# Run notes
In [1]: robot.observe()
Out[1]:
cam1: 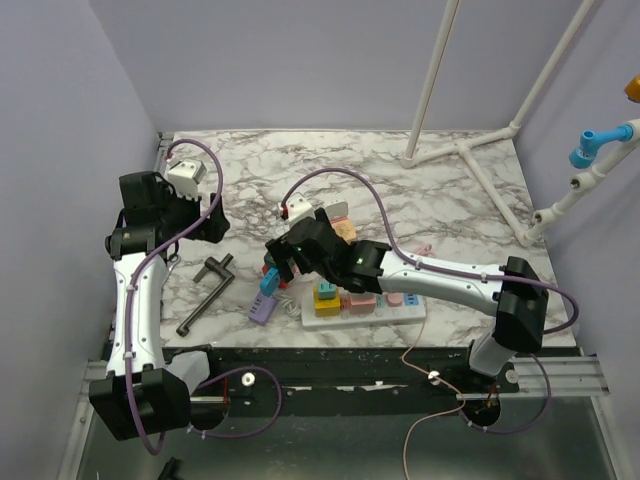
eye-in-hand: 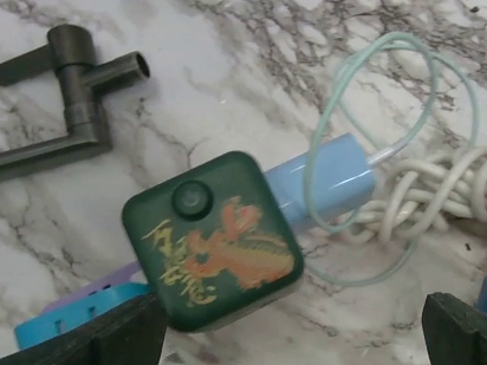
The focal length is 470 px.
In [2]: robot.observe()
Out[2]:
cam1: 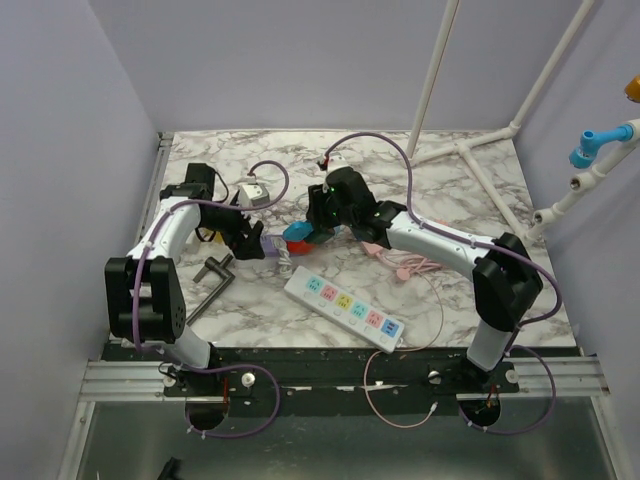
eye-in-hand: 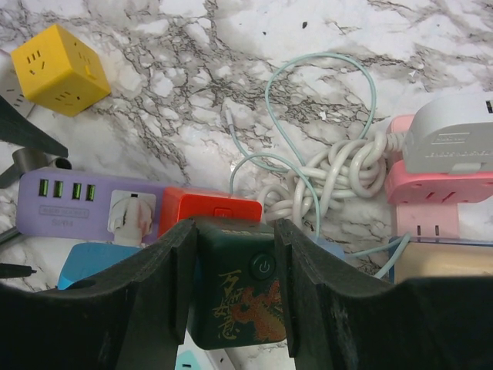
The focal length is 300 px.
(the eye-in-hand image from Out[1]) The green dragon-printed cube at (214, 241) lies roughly 4 cm from the fingertips.
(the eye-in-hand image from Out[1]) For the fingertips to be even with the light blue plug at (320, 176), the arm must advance 6 cm.
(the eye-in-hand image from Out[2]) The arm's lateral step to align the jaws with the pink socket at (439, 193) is 14 cm to the right.
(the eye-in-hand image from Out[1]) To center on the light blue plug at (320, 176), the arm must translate right.
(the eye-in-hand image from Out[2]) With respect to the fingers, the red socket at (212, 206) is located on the left.
